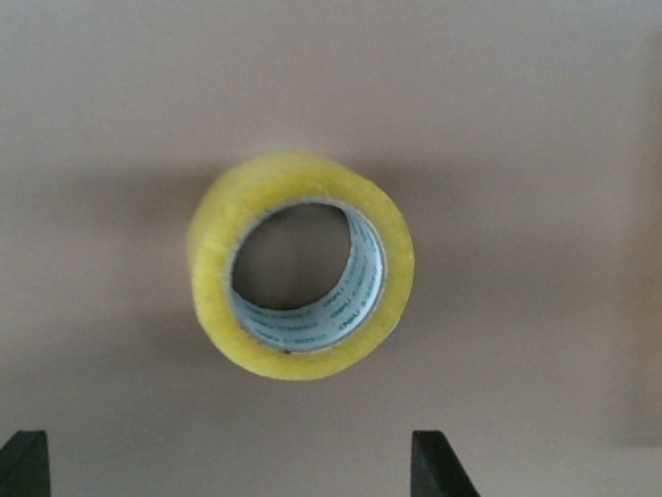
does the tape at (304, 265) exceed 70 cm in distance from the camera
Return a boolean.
false
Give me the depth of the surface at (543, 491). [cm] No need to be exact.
Estimated at 44 cm.
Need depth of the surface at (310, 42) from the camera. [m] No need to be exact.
About 0.31 m.
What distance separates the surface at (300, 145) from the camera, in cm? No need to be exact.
Close to 32 cm.
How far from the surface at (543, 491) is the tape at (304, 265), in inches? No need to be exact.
~10 in
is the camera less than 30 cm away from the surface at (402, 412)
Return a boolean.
false
